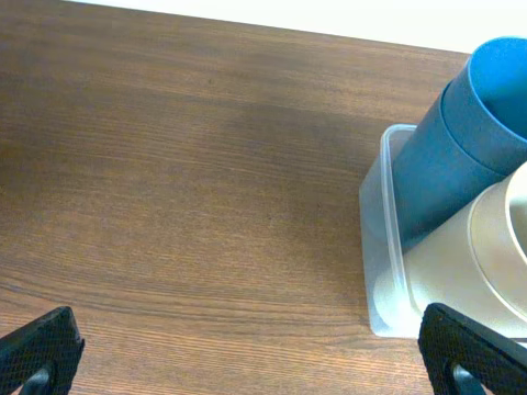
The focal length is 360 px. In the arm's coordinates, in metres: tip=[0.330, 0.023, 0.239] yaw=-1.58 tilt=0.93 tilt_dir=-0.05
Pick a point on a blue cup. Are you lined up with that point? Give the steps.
Blue cup: pixel (524, 94)
Spot straight below the gripper: (233, 364)
Error right in the image: about 0.202 m
Error up in the image: about 0.172 m
Image right, in the arm's axes = (cos(yaw), sin(yaw)) = (cos(-1.58), sin(-1.58)) = (-0.009, -1.000)
Image up, in the arm's axes = (-sin(yaw), cos(yaw)) = (1.000, -0.009)
Move = error right * image right + error up * image up = 0.202 * (-0.009, -1.000) + 0.172 * (1.000, -0.009) = (0.170, -0.204) m
Goal = tip + move = (0.330, 0.023) + (0.170, -0.204) = (0.500, -0.181) m
Length of the move = sqrt(0.170^2 + (-0.204)^2) = 0.266 m
Lined up (within 0.02 m)? 0.266 >= 0.02, so no
